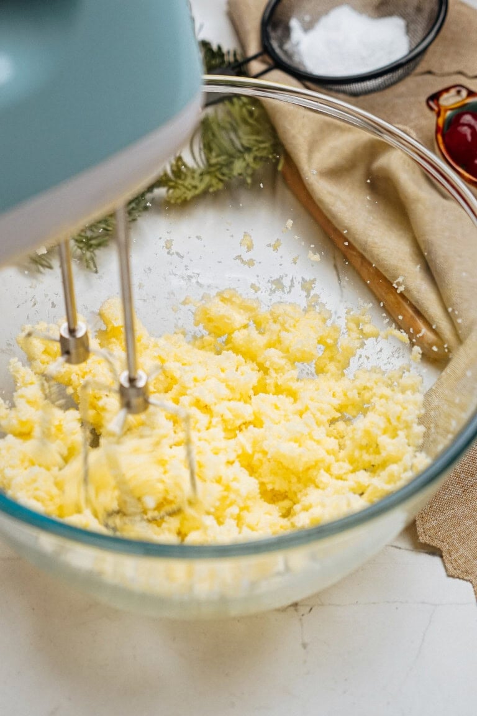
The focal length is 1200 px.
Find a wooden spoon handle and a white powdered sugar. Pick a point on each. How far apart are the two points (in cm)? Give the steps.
Wooden spoon handle: pixel (371, 274), depth ≈ 65.4 cm
White powdered sugar: pixel (348, 42), depth ≈ 81.4 cm
Gap across the image ≈ 16.8 cm
Depth gap = 81.4 - 65.4 = 16.0 cm
Total distance = √(gap across the image² + depth gap²) = √(16.8² + 16.0²) = 23.2 cm
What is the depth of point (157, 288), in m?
0.668
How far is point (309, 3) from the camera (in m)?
0.832
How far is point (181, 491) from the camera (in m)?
0.582
